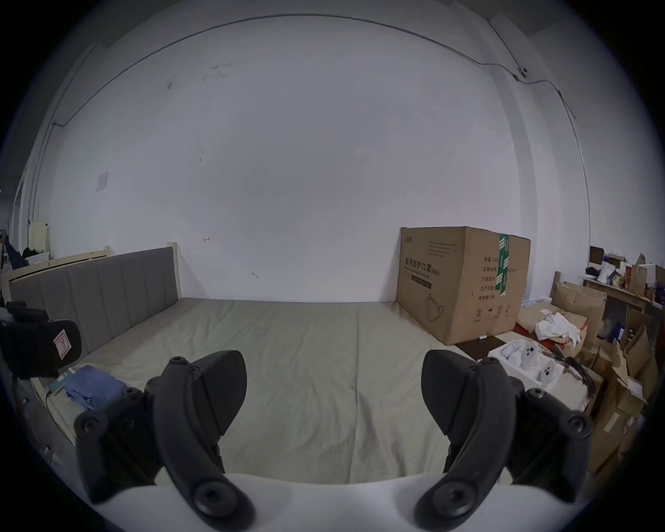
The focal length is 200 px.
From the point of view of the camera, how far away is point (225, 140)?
3.242 feet

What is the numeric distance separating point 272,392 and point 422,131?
1652mm

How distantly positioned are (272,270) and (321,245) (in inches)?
13.20

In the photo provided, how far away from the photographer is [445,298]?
74.8 cm

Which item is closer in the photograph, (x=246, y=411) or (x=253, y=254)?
(x=246, y=411)

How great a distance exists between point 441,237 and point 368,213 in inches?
19.97

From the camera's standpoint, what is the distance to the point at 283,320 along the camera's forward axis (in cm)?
91.5

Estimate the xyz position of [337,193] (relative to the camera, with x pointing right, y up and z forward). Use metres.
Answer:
(0.029, 0.439, 1.130)

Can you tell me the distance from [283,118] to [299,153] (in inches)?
11.58

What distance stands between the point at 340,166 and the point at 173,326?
126.6 cm

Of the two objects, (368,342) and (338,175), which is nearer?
(368,342)

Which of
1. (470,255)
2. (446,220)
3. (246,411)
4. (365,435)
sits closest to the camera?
(365,435)

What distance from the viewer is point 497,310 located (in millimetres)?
693

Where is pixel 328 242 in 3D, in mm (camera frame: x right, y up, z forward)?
(-21, 145, 1175)

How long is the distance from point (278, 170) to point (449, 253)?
1.025 meters

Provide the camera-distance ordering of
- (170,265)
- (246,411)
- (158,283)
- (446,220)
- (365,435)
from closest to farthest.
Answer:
(365,435)
(246,411)
(158,283)
(170,265)
(446,220)

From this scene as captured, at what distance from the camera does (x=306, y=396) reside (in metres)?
0.448

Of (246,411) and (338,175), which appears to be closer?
(246,411)

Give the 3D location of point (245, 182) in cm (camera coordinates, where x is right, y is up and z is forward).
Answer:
(-53.4, 51.2, 105.9)

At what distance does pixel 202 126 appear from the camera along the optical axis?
941 mm

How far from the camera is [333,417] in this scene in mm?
378

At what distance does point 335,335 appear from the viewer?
2.626 feet

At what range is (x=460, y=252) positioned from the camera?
0.660m
